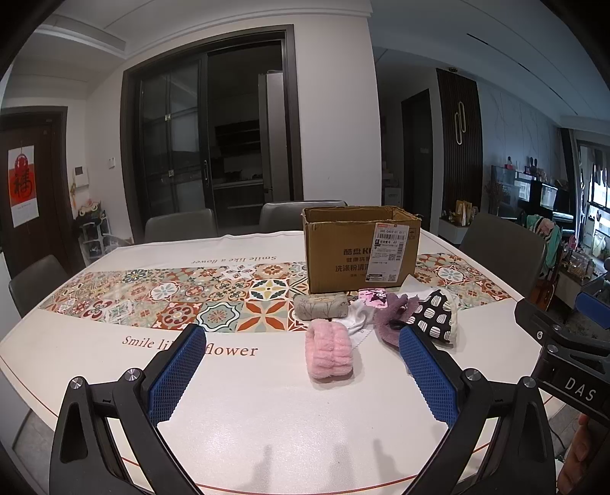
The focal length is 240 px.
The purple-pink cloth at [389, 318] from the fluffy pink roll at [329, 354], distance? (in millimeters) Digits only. 133
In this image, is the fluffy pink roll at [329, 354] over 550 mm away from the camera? no
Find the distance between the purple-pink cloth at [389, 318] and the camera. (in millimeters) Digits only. 344
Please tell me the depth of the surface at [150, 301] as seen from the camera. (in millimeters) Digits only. 465
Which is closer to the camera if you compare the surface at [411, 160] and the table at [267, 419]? table at [267, 419]
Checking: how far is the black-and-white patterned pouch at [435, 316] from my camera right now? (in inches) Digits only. 12.4
